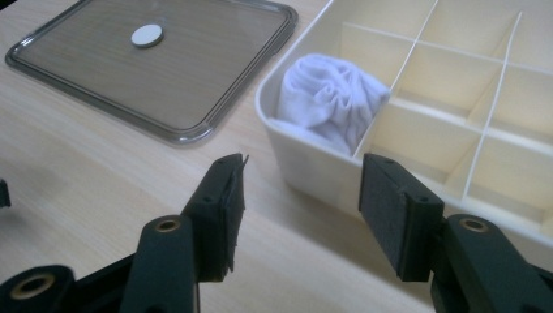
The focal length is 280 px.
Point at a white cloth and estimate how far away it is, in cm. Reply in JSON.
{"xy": [329, 99], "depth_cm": 15.7}
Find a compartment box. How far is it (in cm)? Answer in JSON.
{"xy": [296, 162], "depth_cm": 16.8}
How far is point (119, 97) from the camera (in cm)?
27.6
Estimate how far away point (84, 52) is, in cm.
32.3
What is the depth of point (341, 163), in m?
0.139
